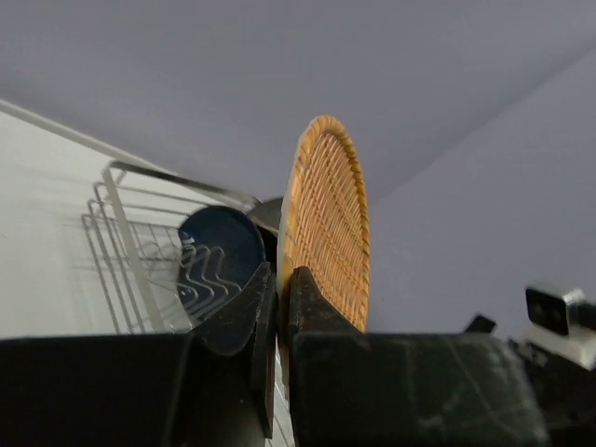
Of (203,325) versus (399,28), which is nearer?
(203,325)

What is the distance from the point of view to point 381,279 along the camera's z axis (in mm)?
1033

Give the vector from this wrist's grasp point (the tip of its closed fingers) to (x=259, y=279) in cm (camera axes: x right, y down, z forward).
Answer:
(-0.8, 0.1, -2.9)

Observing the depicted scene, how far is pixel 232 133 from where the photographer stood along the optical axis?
683 mm

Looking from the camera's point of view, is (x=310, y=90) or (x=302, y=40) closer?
(x=302, y=40)

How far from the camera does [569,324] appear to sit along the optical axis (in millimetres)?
314

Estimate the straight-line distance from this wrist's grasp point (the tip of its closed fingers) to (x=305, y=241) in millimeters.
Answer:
15

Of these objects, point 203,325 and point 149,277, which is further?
point 149,277

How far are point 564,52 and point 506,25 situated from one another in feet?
0.809

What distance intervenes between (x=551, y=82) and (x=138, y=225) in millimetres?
993

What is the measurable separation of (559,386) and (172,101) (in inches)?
23.79

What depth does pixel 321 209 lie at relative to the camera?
173mm

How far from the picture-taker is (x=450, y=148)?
3.261 feet

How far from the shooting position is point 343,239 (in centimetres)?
19.3

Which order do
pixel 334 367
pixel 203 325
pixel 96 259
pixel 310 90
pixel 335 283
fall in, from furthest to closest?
pixel 310 90 > pixel 96 259 > pixel 335 283 > pixel 203 325 > pixel 334 367

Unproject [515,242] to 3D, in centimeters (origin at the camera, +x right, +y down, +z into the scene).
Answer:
(50.8, 3.3, 85.5)

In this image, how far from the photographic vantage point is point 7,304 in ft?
1.149

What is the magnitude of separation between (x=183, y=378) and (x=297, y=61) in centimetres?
63.7

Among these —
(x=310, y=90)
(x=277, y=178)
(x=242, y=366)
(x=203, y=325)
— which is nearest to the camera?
(x=242, y=366)

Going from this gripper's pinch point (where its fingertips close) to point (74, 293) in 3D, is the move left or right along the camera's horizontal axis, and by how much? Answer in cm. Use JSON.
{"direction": "left", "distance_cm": 25.1}

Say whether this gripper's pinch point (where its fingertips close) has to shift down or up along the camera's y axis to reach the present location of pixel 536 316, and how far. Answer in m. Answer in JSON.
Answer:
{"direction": "down", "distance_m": 0.066}

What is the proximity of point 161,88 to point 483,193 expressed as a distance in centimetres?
78.4

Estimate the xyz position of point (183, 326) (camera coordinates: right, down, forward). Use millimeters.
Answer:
(-161, 134, 499)

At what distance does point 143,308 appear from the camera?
1.529 ft

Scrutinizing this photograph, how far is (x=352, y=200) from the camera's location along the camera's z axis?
7.96 inches

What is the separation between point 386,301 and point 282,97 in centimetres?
62.5

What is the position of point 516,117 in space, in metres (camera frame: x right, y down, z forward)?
(0.549, -0.283, 0.919)
